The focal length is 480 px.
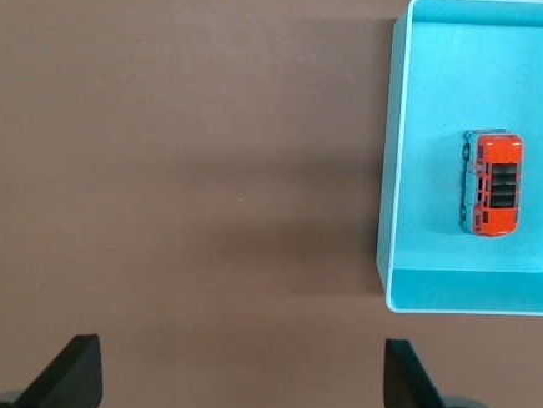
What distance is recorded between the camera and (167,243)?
60.3 centimetres

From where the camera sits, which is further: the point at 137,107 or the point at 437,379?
the point at 437,379

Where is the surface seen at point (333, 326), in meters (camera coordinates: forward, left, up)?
(0.626, -0.080, -0.155)

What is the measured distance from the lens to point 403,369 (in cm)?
12.9

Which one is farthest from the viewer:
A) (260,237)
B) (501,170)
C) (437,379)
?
(437,379)

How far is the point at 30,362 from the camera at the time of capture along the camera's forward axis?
0.643 m

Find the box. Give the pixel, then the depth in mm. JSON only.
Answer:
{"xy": [494, 292], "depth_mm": 545}

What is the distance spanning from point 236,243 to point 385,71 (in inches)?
10.72

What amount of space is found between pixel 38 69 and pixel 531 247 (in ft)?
2.076

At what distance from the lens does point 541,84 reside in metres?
0.551

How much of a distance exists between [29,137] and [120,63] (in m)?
0.143

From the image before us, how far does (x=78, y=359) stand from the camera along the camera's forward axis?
136 mm

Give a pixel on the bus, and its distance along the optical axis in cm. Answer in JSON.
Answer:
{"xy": [494, 184], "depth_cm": 51.8}

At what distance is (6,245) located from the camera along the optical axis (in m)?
0.606

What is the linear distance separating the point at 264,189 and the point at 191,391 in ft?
0.946

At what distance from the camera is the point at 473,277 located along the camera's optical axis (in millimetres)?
589

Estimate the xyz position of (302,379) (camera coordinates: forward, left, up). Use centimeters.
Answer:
(64.4, -4.1, -22.9)

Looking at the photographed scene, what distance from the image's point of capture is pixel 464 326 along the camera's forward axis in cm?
62.4

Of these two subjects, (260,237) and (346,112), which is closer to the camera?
(346,112)
